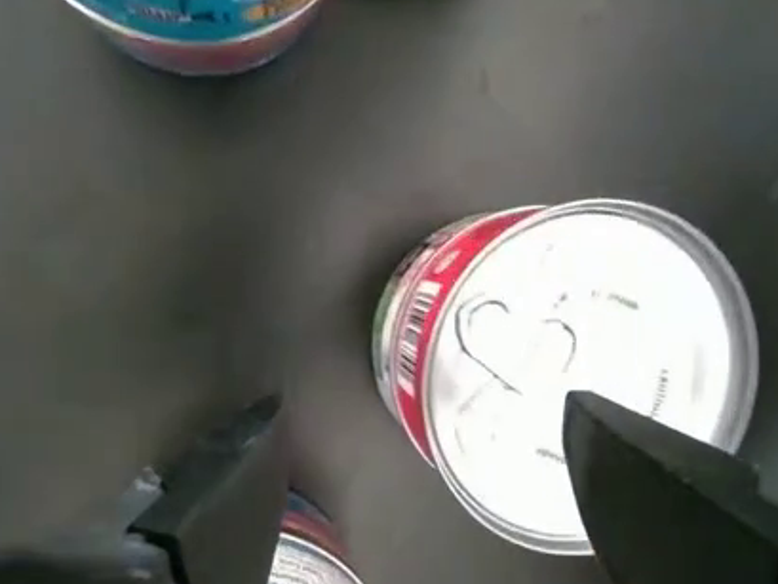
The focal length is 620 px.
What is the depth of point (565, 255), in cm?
14.6
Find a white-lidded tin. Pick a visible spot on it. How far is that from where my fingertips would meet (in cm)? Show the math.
Where the fingertips would meet: at (419, 425), depth ≈ 10.9 cm
White-lidded tin: at (573, 297), depth ≈ 14.8 cm
Forward = object depth - fingertip depth = 14.8 - 10.9 = 3.9 cm
Right of the fingertips ≈ 4.1 cm
Down from the fingertips ≈ -2.4 cm
Distance = √(forward² + right² + down²) = √(3.9² + 4.1² + (-2.4)²) = 6.1 cm
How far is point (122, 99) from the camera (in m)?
0.182
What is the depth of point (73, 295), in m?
0.185
